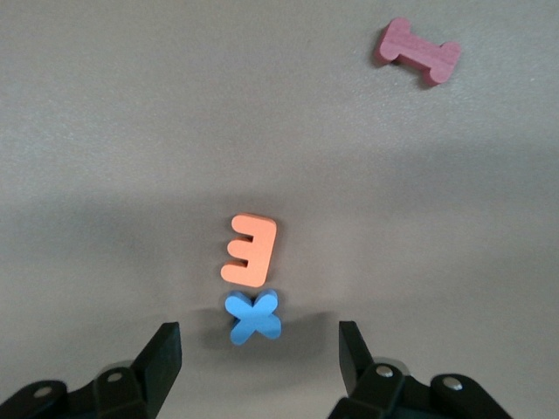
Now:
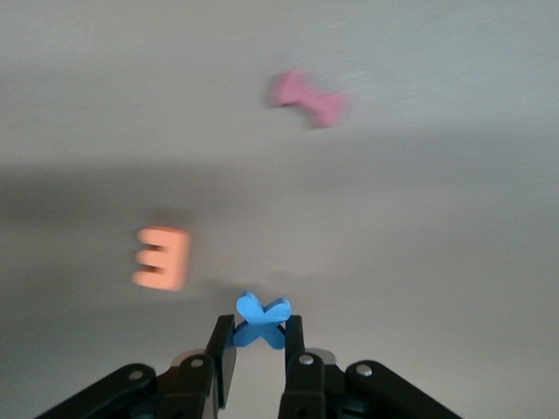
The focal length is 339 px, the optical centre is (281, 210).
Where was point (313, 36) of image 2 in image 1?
out of view
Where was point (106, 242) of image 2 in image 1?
[188, 235]
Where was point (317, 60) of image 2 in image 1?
[420, 9]
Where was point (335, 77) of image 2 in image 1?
[442, 27]
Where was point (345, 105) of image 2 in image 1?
[455, 58]
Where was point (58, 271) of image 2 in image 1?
[138, 270]
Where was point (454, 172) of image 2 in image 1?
out of view
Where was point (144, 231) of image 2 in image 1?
[229, 221]
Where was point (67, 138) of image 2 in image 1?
[147, 121]
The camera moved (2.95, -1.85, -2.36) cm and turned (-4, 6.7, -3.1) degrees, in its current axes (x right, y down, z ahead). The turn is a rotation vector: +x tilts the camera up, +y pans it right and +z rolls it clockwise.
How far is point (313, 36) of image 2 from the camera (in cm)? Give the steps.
In image 1: out of view, so can't triangulate
Depth by eye ≈ 16.4 cm
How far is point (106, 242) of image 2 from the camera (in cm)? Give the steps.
In image 1: (188, 235)
Lens distortion: small
Corrected for the turn = (188, 235) rotated by (4, -6.7, 3.1) degrees = (143, 205)
Parallax in x = 143 − 106 = 37 px
Pixels from centre = 143 − 281 = -138 px
Depth = (focal length × move right − pixels from centre × move ahead) / parallax = (339 × 2.95 − (-138) × (-2.36)) / 37 = (1000.05 − 325.68) / 37 = 674.37 / 37 = 18.2 cm
